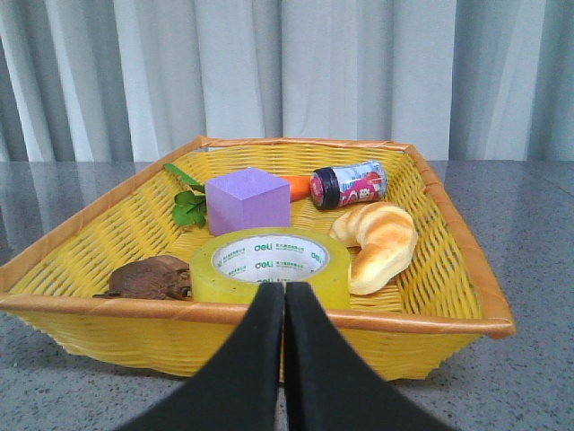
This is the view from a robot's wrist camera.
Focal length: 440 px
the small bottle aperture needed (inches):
1.6
